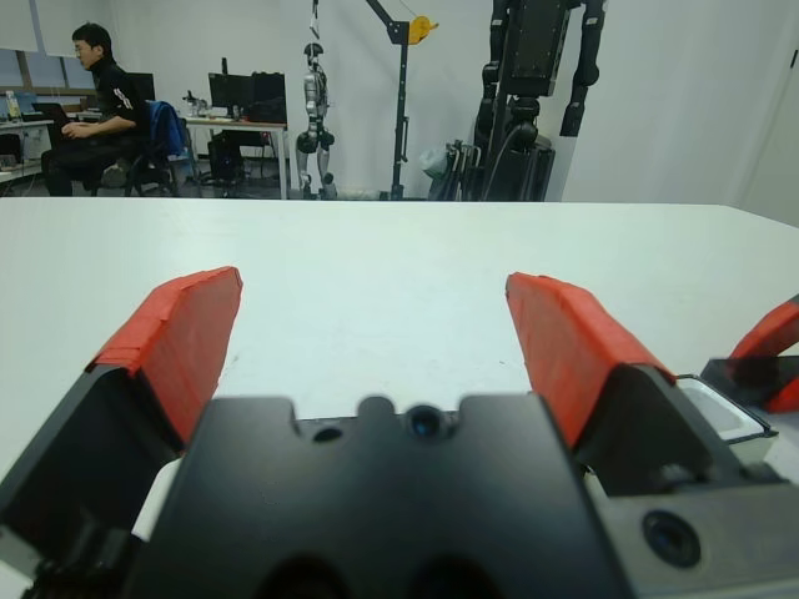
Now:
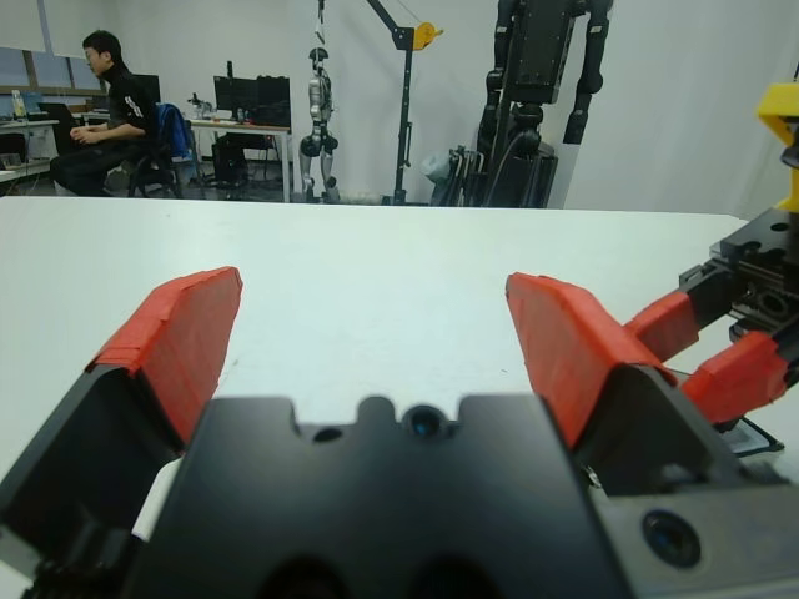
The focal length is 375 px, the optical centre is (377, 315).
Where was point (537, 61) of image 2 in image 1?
[533, 54]
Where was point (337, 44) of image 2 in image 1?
[332, 39]
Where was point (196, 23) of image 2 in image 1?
[190, 19]
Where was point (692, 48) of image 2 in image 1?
[688, 38]
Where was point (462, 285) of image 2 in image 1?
[460, 280]
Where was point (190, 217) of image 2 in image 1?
[187, 216]
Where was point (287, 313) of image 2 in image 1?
[286, 311]
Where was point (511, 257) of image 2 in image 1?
[509, 253]
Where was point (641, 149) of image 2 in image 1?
[638, 140]
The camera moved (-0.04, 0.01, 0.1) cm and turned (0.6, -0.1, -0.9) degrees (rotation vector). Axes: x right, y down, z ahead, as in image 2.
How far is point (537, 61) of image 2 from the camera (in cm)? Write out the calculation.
Match in image 1: (533, 54)
Lens distortion: small
With the camera's turn undone = (533, 54) rotated by (-0.6, 0.1, 0.9) degrees = (537, 62)
Parallax in y = 62 - 61 = 1 px, too small to triangulate
Depth by eye ≈ 134.2 cm
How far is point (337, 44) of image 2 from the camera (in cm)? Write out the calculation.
Match in image 1: (332, 39)
Lens distortion: small
With the camera's turn undone = (332, 39) rotated by (-0.6, 0.1, 0.9) degrees = (337, 44)
Parallax in x = 337 - 337 = 0 px, too small to triangulate
Depth by eye ≈ 214.9 cm
